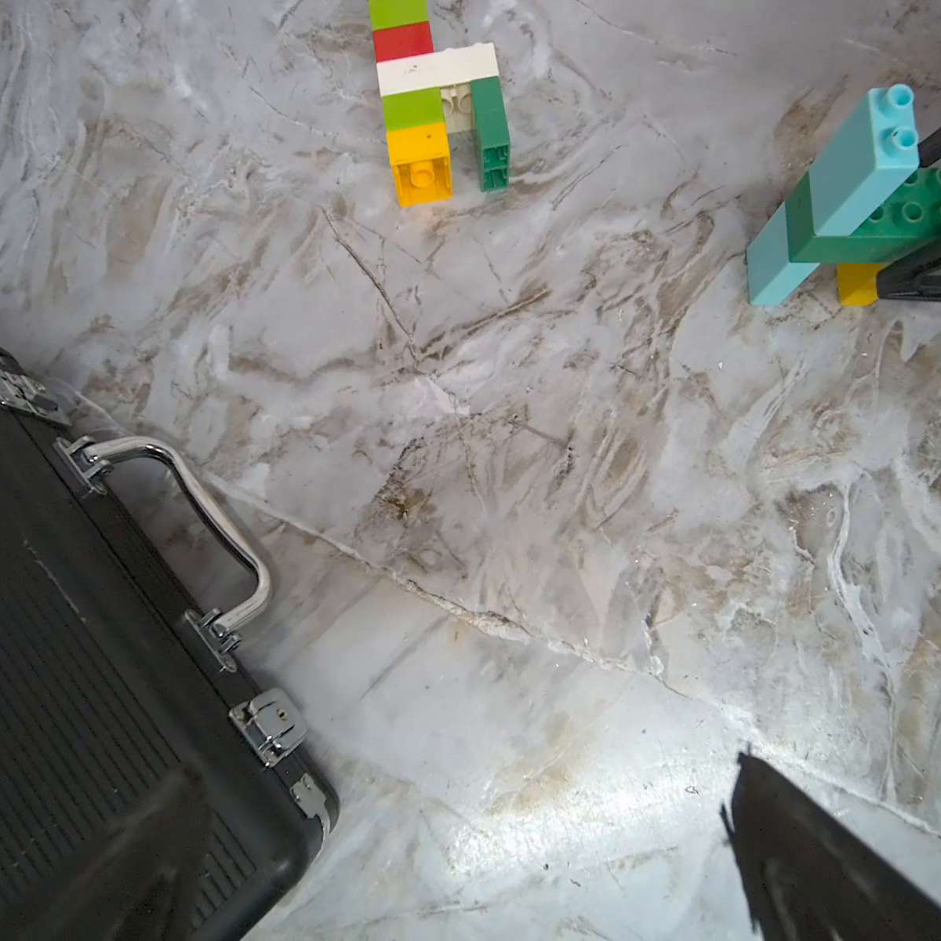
Q: I want to point straight at the yellow brick seen at (856, 276). In my camera view, up or down?
A: Up
Q: left or right to line up w/ the metal handle?
A: Left
Q: Check the distance from my fingertips to the black briefcase. In mm, please.
A: 209mm
Q: is the yellow brick seen at (856, 276) left of the jaws
A: No
Q: Find the distance between the metal handle and the camera. In mm, please.
A: 262mm
